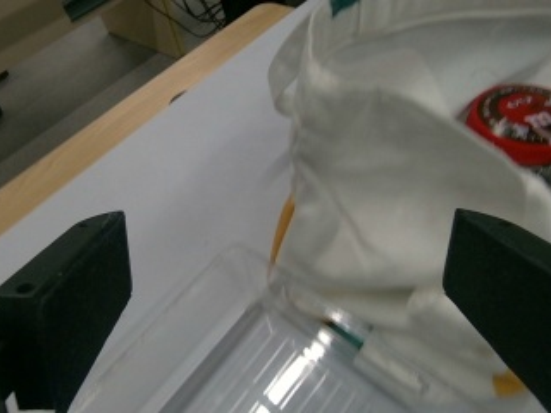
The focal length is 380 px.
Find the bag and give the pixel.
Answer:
(398,172)

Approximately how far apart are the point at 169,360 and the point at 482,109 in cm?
27.6

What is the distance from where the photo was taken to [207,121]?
409 mm

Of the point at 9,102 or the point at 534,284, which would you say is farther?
the point at 9,102

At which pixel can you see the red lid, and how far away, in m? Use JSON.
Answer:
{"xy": [527, 121], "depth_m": 0.252}

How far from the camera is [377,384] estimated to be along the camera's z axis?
0.758ft

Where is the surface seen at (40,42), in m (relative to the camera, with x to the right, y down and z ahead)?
(-0.797, -0.559, 1.201)

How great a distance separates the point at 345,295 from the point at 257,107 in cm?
25.1

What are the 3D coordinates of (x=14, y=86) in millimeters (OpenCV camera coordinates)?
(-1245, -572, 1680)

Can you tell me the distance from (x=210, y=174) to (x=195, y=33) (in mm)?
1540

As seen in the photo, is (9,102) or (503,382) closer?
(503,382)

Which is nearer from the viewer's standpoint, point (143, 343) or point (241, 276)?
point (143, 343)

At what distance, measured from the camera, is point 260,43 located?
49.1 cm

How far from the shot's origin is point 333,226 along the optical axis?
232mm

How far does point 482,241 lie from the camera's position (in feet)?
0.285

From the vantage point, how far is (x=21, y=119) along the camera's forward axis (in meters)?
1.507

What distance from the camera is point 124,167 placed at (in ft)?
1.246

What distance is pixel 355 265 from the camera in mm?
223

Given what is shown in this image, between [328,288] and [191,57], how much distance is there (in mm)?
427
